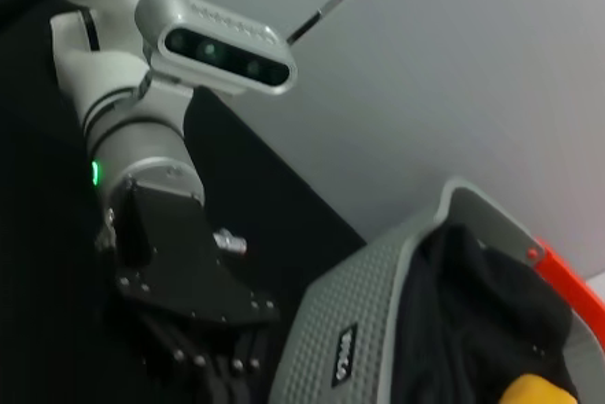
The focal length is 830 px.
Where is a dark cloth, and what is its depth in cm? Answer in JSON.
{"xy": [483, 323], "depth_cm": 64.5}
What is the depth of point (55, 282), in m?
0.637
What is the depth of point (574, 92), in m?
0.760
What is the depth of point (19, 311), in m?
0.605
